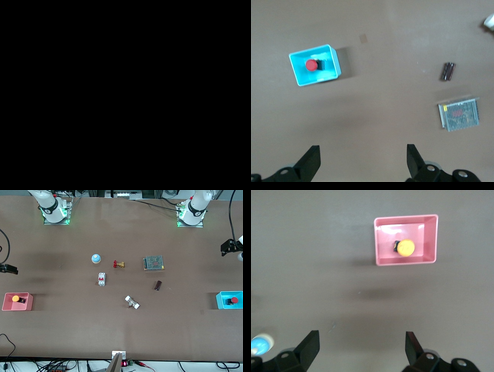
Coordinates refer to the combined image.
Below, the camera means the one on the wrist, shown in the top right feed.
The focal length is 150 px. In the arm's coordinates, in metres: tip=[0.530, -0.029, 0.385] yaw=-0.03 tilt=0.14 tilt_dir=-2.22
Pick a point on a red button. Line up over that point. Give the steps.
Red button: at (311, 65)
Going straight down, the gripper lands at: (379, 87)
Offset right in the picture: about -0.216 m
Offset up in the picture: about 0.089 m
Picture right, in the arm's axes = (cos(yaw), sin(yaw)) = (cos(-0.03), sin(-0.03)) = (1.000, -0.030)
Picture up, in the arm's axes = (-sin(yaw), cos(yaw)) = (0.030, 1.000)
Move = offset right * picture right + offset up * picture up = -0.216 * (1.000, -0.030) + 0.089 * (0.030, 1.000) = (-0.213, 0.095) m
Goal = tip + move = (0.530, -0.029) + (-0.213, 0.095) = (0.317, 0.066) m
Distance to move = sqrt((-0.213)^2 + 0.095^2) = 0.233 m
Lined up before the move (within 0.02 m)? 0.233 >= 0.02, so no
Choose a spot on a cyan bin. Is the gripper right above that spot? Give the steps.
Cyan bin: at (335, 64)
Going straight down, the gripper lands at: (379, 87)
Offset right in the picture: about -0.144 m
Offset up in the picture: about 0.089 m
Picture right, in the arm's axes = (cos(yaw), sin(yaw)) = (cos(-0.03), sin(-0.03)) = (1.000, -0.030)
Picture up, in the arm's axes = (-sin(yaw), cos(yaw)) = (0.030, 1.000)
Move = offset right * picture right + offset up * picture up = -0.144 * (1.000, -0.030) + 0.089 * (0.030, 1.000) = (-0.141, 0.093) m
Goal = tip + move = (0.530, -0.029) + (-0.141, 0.093) = (0.389, 0.064) m
Distance to move = sqrt((-0.141)^2 + 0.093^2) = 0.169 m
Lined up (within 0.02 m)? 0.169 >= 0.02, so no
